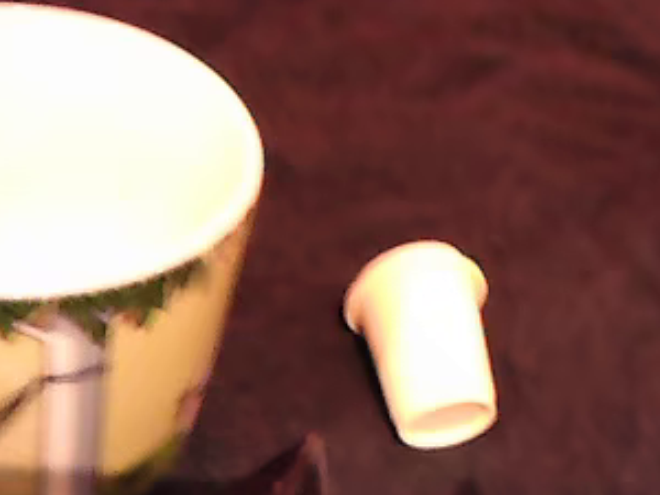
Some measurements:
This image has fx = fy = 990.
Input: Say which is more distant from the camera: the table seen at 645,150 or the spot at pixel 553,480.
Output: the table seen at 645,150
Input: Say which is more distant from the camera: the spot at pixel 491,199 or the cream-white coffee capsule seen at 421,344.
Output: the spot at pixel 491,199
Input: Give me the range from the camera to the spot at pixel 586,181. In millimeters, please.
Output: 326 mm
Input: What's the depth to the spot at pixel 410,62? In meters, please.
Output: 0.37 m
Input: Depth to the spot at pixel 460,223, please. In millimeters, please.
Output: 301 mm
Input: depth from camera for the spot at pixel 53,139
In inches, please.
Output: 9 in
